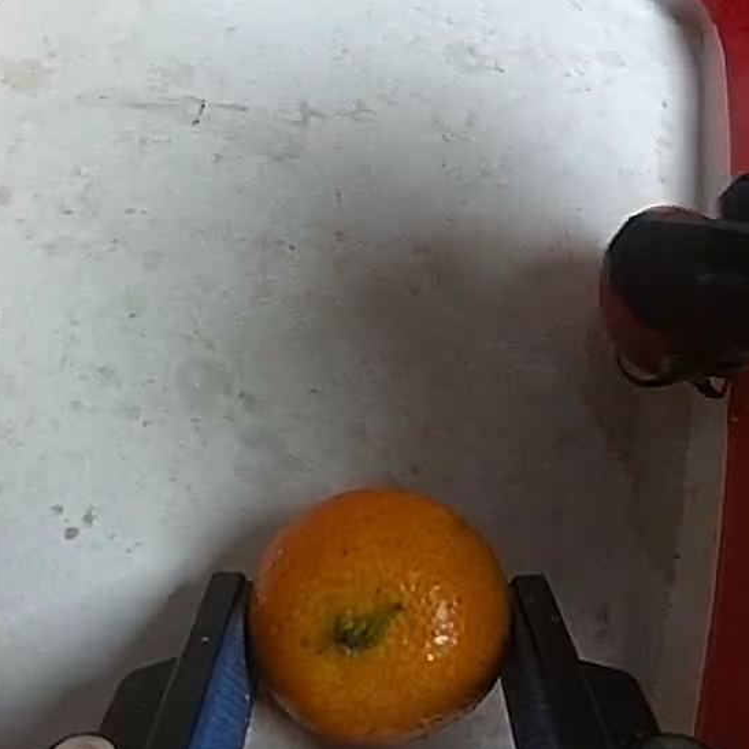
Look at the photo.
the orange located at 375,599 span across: 3 cm
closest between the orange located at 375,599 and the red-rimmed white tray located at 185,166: the orange
